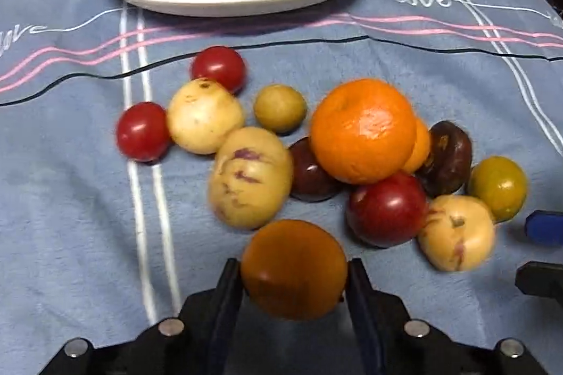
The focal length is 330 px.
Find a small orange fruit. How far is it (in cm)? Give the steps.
Pixel: (294, 268)
Edges: (241, 260), (346, 278)
Span in the image = √((346 − 241)² + (278 − 260)²) = 107 px
Real span ≈ 3.6 cm
Depth = focal length × real span / span in the image = 330 × 3.6 / 107 = 11.1 cm
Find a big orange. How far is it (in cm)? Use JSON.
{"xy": [365, 122], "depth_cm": 12.0}
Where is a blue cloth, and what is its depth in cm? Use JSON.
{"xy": [19, 238], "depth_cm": 13.3}
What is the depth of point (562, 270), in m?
0.099
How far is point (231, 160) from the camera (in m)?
0.130
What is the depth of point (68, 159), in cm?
15.6
